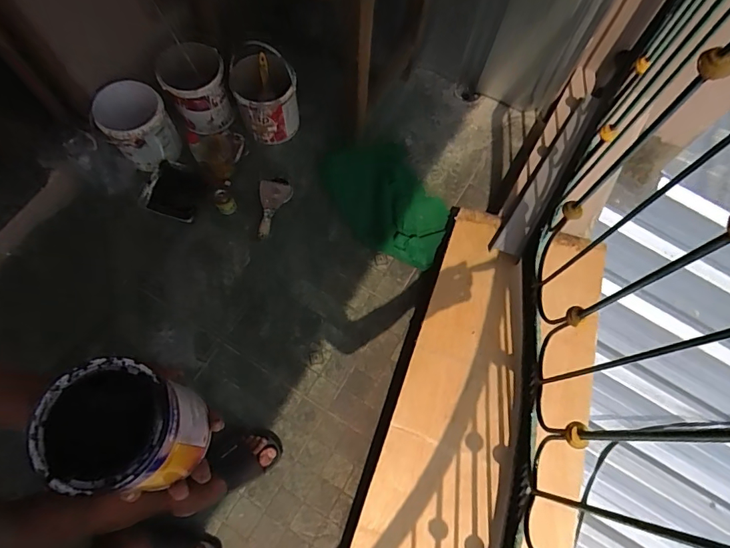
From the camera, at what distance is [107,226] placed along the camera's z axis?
1289 millimetres

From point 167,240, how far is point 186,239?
5.7 centimetres

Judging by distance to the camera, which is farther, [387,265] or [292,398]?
[387,265]

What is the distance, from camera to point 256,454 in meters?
1.07

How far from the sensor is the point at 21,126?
1.17 metres

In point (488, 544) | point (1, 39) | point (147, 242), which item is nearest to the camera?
point (488, 544)

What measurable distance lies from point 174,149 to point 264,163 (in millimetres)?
261

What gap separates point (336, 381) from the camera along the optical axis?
117.4 centimetres

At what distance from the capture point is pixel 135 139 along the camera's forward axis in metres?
1.25

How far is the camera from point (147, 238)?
129.7 centimetres

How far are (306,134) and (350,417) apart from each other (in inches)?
34.56

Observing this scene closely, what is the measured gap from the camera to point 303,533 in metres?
1.05

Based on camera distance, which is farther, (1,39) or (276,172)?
(276,172)

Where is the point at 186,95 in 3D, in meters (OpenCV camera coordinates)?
(-0.503, -0.502, 1.259)

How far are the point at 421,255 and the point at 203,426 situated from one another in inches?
34.44

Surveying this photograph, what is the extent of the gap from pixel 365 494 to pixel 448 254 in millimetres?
603

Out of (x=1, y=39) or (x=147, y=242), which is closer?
(x=1, y=39)

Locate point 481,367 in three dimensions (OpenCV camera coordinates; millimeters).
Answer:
(270, 215, 1032)

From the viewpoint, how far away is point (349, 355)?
119.5 cm

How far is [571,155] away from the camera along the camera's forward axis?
1210mm

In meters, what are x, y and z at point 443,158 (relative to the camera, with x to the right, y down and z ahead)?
(0.250, -0.368, 1.425)

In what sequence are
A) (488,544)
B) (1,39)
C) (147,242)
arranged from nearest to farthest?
1. (488,544)
2. (1,39)
3. (147,242)

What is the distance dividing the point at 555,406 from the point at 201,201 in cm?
108.3
